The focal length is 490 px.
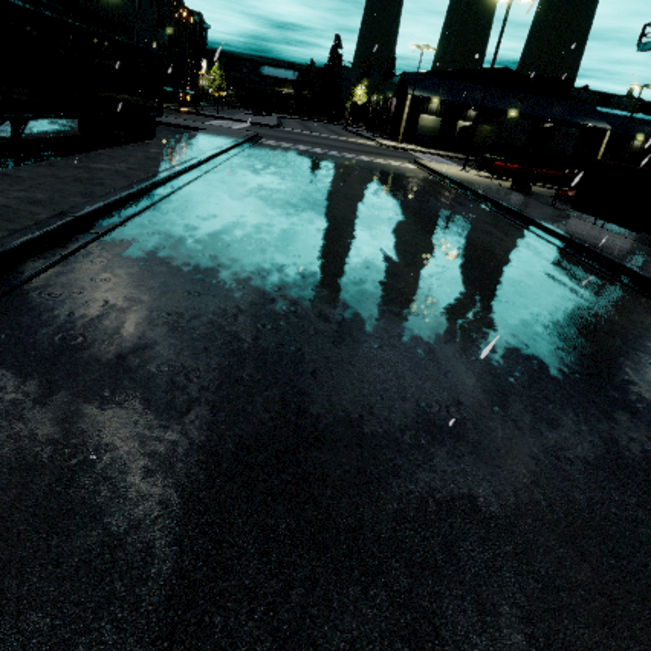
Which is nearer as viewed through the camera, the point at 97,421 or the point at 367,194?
the point at 97,421

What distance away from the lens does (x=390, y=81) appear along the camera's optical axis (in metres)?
70.8

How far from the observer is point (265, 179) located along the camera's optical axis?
16.8 m

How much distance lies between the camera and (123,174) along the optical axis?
11.9m

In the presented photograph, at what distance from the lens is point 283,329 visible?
5940mm

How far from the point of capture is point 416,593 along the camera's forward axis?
2.93 m

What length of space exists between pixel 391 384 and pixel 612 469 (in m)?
2.08

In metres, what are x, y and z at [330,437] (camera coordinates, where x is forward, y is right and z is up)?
(4.14, 0.04, -0.94)

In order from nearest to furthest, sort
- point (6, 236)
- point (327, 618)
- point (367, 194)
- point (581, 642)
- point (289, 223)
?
point (327, 618), point (581, 642), point (6, 236), point (289, 223), point (367, 194)

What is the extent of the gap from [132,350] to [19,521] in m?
2.21

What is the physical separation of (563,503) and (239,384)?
2894 mm

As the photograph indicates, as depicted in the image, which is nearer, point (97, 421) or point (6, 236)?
point (97, 421)

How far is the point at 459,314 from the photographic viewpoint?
7552 millimetres

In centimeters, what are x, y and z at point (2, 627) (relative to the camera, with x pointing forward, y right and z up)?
(230, -156, -145)

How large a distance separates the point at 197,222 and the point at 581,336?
23.9ft

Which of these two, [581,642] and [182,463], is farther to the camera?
[182,463]

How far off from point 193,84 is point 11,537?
84.0m

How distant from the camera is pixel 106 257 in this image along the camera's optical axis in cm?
714

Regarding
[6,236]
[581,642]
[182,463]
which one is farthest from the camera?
[6,236]

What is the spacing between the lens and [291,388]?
4.73 meters

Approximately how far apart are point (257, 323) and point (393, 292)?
2.81 m

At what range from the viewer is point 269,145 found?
29.5m

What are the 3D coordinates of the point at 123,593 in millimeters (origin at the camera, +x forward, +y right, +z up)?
(2570, -1082, -1423)
